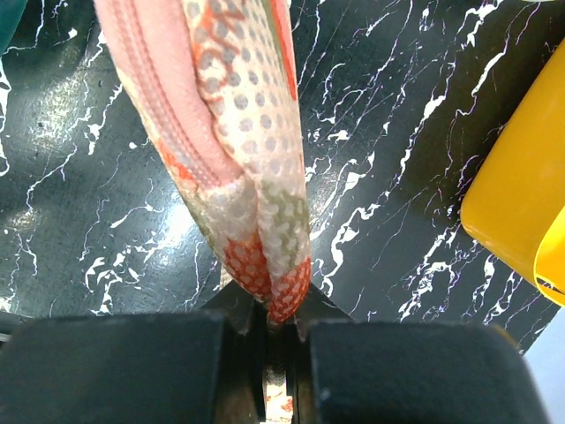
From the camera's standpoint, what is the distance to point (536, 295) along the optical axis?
0.492 meters

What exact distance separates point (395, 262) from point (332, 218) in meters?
0.106

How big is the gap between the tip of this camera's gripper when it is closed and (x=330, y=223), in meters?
0.225

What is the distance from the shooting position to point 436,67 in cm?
33.3

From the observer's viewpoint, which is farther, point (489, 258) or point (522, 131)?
point (489, 258)

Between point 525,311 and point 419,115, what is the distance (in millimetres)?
359

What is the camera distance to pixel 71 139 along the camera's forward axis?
28.1cm

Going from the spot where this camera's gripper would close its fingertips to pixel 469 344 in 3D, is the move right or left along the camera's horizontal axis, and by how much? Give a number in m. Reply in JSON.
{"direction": "right", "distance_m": 0.020}

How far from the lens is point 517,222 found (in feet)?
1.024

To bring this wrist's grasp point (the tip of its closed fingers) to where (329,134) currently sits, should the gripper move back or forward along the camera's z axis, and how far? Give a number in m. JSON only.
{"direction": "forward", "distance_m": 0.183}

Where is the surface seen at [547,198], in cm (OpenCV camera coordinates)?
(22.5, -1.5, 29.0)

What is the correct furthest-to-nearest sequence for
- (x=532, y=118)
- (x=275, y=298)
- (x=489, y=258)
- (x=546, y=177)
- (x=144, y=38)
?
(x=489, y=258) > (x=532, y=118) > (x=546, y=177) > (x=275, y=298) > (x=144, y=38)

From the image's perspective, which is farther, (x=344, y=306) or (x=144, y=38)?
(x=344, y=306)

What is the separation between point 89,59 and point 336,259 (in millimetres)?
297

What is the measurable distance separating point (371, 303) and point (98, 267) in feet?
1.005

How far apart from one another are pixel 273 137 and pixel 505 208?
33.7 centimetres

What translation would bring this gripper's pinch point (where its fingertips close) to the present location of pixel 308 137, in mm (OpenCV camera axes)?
(25, -94, 179)

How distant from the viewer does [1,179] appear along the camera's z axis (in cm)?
28.0

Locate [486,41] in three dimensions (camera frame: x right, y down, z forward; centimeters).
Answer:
(20.0, -17.1, 33.6)

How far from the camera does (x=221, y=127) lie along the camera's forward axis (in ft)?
0.213

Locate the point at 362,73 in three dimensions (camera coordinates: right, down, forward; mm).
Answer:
(73, -132, 319)

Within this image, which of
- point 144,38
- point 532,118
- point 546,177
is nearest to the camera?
point 144,38

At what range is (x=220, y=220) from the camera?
0.238ft

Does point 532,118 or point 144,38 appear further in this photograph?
point 532,118

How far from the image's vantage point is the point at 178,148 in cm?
6.5

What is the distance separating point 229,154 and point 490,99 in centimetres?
38.8

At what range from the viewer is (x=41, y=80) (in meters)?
0.262
